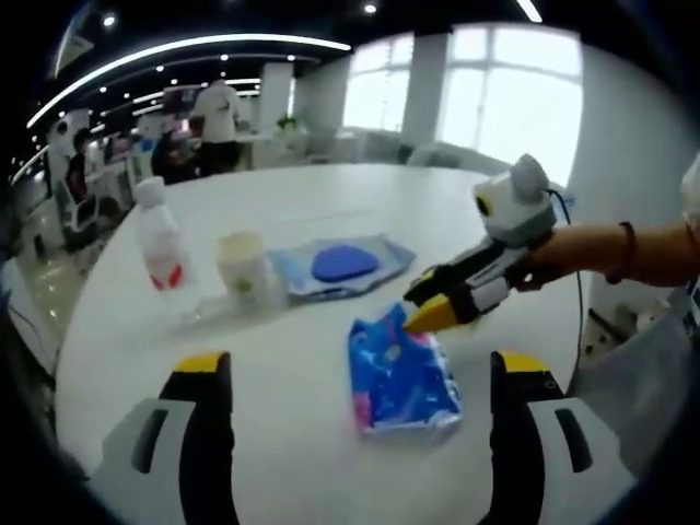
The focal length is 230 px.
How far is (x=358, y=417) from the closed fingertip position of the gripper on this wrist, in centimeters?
10.2

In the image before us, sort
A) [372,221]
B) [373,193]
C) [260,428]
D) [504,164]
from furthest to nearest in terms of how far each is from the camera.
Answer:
1. [504,164]
2. [373,193]
3. [372,221]
4. [260,428]

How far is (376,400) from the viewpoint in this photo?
172 mm

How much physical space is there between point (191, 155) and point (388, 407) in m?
2.61

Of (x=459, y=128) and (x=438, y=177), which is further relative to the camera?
(x=459, y=128)

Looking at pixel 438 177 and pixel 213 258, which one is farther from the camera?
pixel 438 177

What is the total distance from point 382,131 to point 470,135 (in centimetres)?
157.0

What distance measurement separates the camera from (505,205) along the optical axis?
170 millimetres

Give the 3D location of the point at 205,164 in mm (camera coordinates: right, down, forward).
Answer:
(-1622, -970, 1904)

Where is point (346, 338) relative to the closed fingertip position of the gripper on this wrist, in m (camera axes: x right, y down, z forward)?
(-0.012, 0.041, 0.126)

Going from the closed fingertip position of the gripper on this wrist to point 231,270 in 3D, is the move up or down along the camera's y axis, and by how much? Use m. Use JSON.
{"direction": "up", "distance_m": 0.035}

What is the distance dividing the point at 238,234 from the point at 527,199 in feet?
1.04

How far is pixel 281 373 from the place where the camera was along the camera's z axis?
0.657ft

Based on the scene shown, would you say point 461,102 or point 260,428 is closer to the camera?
point 260,428

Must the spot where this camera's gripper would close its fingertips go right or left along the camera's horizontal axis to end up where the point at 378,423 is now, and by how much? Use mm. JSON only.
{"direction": "right", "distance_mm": 19}

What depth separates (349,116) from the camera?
3.89 meters

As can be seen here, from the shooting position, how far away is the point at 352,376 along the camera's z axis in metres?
0.20

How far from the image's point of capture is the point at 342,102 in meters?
3.91

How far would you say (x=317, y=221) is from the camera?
19.81 inches

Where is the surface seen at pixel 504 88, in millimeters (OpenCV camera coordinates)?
(1541, -1788, 1594)

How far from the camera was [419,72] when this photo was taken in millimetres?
2362

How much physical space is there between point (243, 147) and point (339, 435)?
124.39 inches

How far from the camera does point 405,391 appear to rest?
183mm

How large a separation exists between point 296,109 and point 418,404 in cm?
666.2

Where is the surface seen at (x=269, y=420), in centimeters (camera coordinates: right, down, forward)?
(-7.9, 14.4, 15.5)

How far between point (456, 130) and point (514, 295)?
8.784 ft

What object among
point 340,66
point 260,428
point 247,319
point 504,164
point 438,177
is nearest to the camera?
point 260,428
